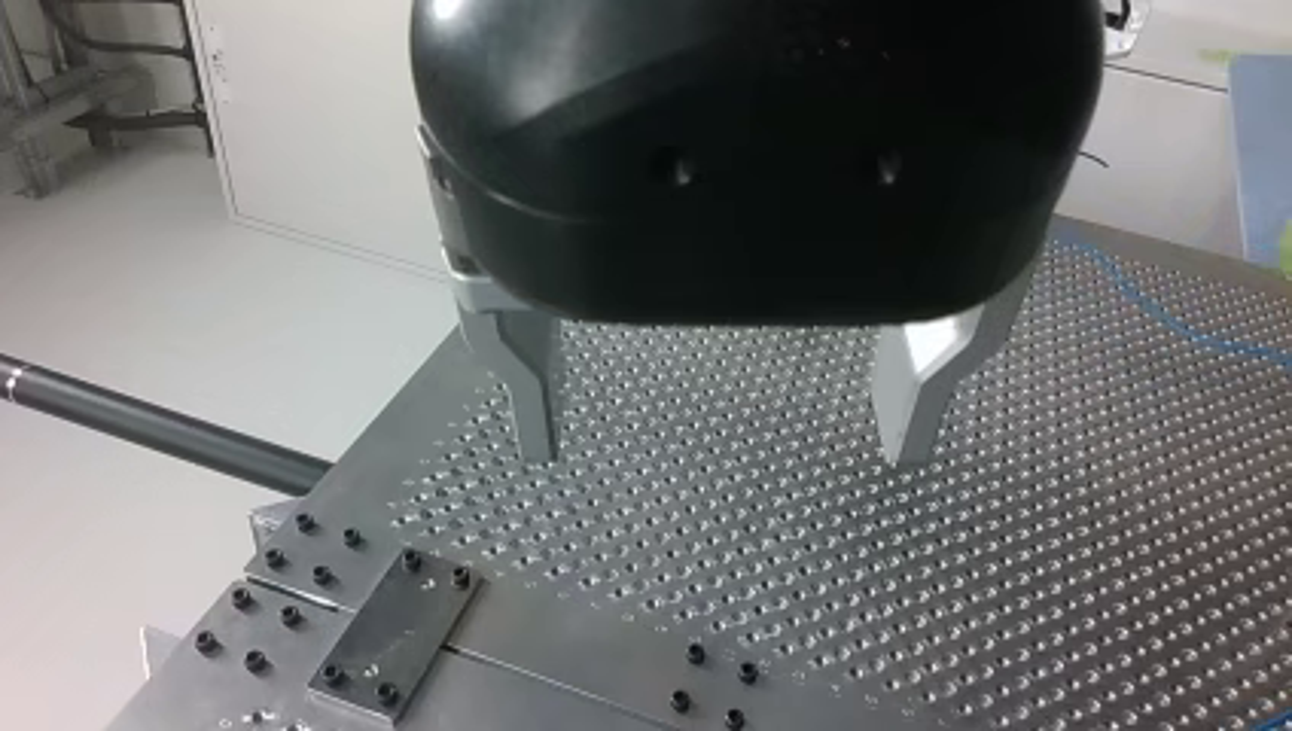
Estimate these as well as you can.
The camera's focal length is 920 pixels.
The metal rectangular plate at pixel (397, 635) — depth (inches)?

19.6 inches

